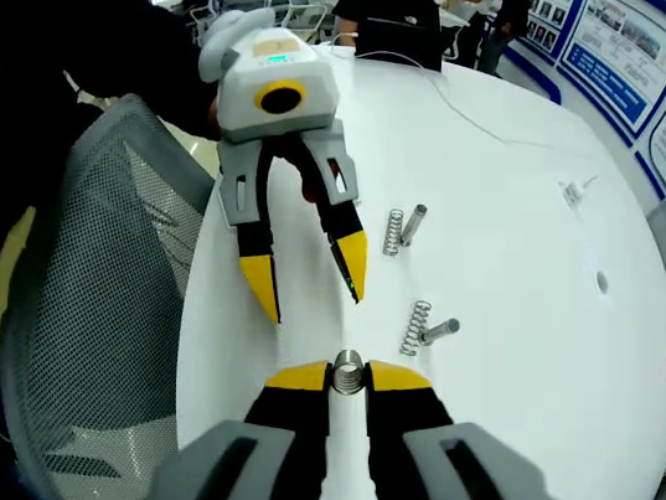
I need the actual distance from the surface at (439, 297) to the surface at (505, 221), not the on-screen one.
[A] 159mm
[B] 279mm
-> A
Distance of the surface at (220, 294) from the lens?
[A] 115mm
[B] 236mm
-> B
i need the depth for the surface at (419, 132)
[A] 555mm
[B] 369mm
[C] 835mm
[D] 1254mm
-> B
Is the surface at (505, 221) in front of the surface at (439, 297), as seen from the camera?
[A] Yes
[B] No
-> B
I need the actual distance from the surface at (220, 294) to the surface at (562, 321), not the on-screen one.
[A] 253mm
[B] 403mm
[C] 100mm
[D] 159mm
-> B
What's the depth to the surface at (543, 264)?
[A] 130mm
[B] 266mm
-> B
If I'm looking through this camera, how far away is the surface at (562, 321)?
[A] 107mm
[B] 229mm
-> B
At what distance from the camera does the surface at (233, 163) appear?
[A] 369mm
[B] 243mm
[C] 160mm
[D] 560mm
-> C
